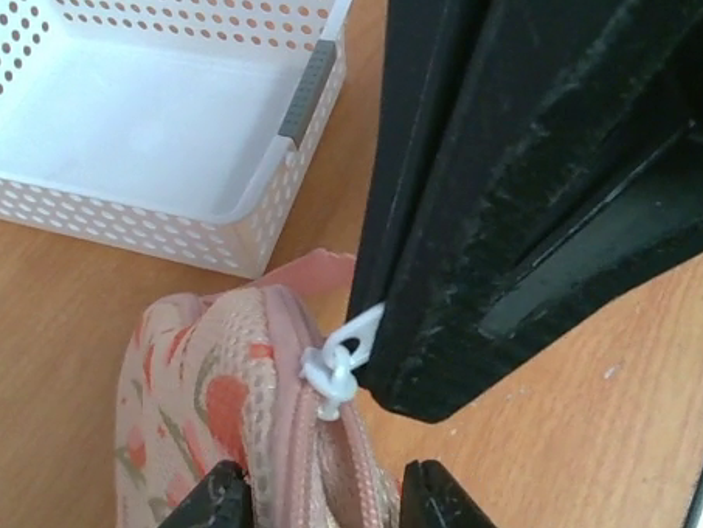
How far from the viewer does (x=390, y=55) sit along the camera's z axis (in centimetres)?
8.2

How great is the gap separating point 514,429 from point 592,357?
6.3cm

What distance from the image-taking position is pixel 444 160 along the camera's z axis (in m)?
0.072

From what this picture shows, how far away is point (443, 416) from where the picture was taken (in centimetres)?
9.2

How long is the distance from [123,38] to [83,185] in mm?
151

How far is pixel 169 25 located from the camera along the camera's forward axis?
19.34 inches

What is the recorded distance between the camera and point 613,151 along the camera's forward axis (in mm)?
89

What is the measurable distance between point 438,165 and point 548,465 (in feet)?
0.970

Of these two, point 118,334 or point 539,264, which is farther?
point 118,334

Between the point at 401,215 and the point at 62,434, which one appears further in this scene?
the point at 62,434

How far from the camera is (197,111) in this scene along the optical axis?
0.473 m

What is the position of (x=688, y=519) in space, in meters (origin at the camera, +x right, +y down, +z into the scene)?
(0.170, 0.129, 0.308)

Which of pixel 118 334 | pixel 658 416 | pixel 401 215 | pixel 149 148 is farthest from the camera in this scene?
pixel 149 148

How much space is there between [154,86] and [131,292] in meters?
0.187

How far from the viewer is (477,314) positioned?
0.081 metres

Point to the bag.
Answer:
(190, 392)

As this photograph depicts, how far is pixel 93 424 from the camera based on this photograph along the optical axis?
1.180 feet

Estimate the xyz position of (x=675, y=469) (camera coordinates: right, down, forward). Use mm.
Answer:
(169, 108, 320)
